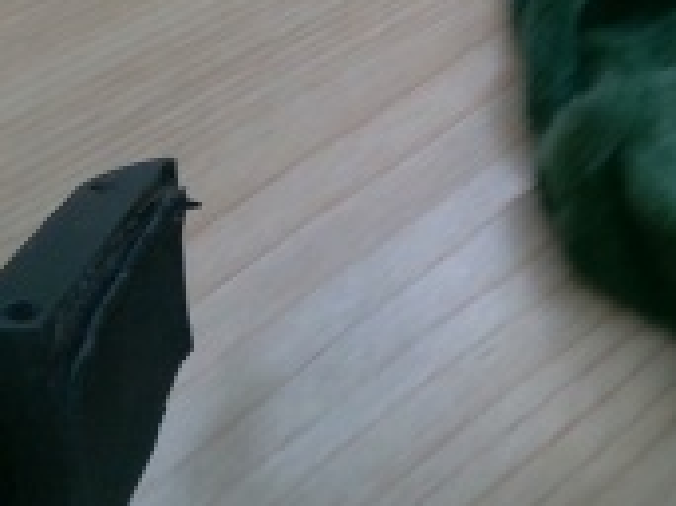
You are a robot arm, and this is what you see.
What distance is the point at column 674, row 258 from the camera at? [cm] 13.8
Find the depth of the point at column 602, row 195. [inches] 5.6
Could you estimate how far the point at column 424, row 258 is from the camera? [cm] 15.3
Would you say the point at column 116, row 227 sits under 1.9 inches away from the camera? No.
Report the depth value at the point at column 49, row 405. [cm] 7.0
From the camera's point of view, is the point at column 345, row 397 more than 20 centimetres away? No.
